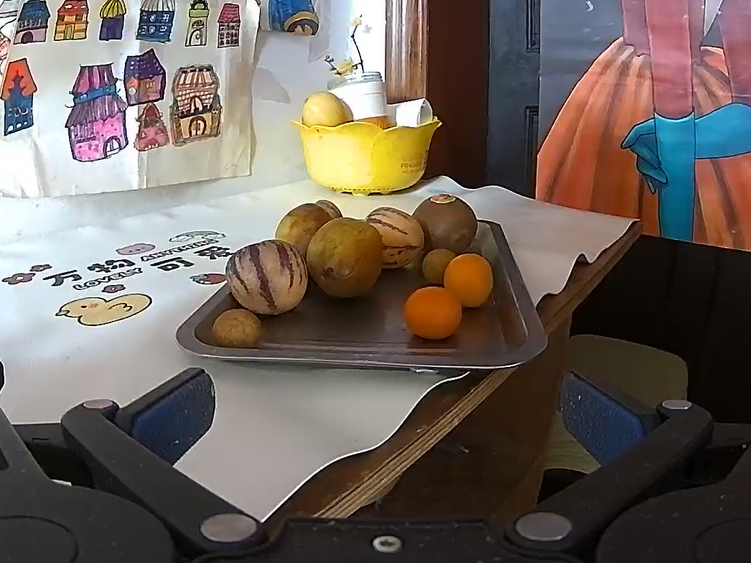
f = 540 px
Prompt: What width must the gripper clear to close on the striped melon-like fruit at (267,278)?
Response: 5.2 cm.

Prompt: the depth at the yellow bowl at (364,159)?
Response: 69.3 cm.

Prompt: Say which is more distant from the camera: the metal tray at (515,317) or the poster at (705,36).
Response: The poster.

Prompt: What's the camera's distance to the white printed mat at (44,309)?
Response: 33.2 cm.

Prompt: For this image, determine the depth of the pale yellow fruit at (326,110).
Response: 67.4 cm.

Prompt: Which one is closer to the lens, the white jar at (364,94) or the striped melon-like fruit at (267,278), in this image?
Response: The striped melon-like fruit.

